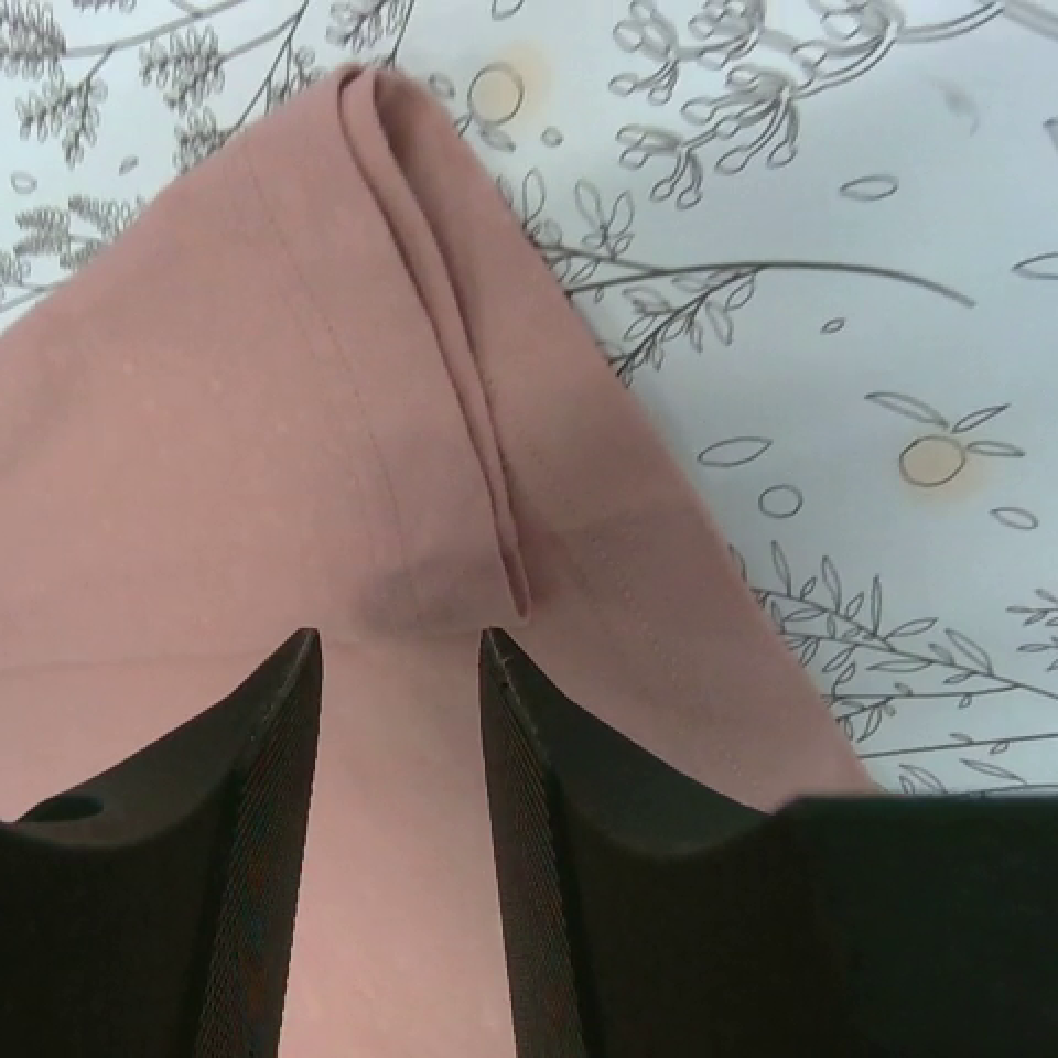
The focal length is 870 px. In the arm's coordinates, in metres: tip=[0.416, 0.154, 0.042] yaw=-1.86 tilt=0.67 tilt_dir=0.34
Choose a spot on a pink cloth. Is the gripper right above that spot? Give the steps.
Pink cloth: pixel (320, 402)
Going straight down, the gripper lands at: (452, 598)
Gap right in the image ≈ -0.029 m
Gap up in the image ≈ 0.036 m
Image right, in the arm's axes = (cos(yaw), sin(yaw)) = (cos(-1.86), sin(-1.86)) = (-0.285, -0.958)
Image up, in the arm's axes = (-sin(yaw), cos(yaw)) = (0.958, -0.285)
Move = gap right × image right + gap up × image up = -0.029 × (-0.285, -0.958) + 0.036 × (0.958, -0.285) = (0.043, 0.018) m
Goal = tip + move = (0.416, 0.154) + (0.043, 0.018) = (0.459, 0.172) m
Length of the move = √(0.043² + 0.018²) = 0.047 m
Lined up (within 0.02 m)? 0.047 ≥ 0.02, so no
